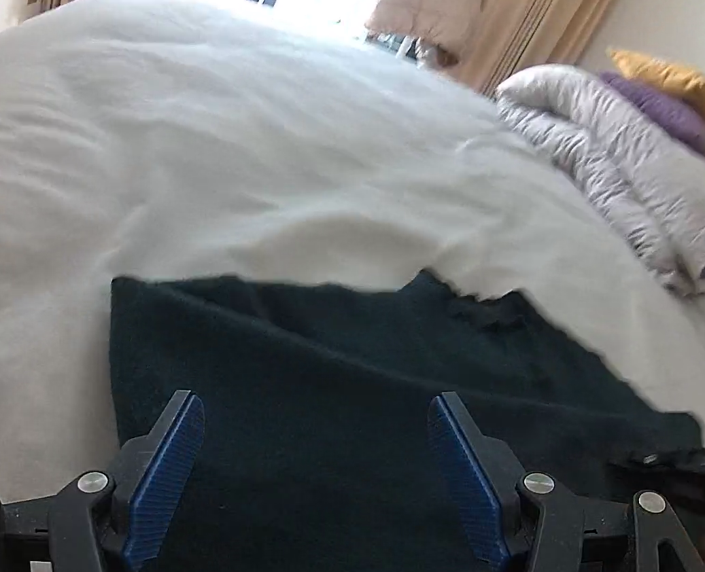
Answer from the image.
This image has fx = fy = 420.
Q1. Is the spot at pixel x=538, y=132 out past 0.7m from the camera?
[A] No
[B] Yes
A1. [B]

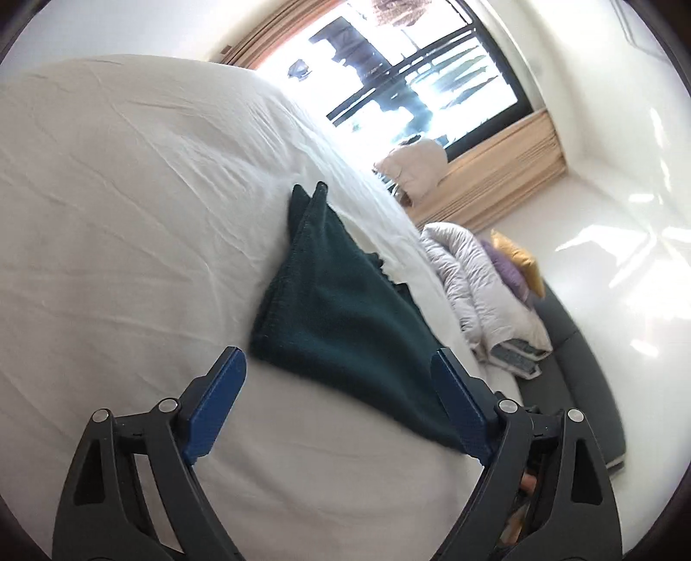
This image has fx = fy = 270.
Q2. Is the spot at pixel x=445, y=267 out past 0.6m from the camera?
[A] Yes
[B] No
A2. [A]

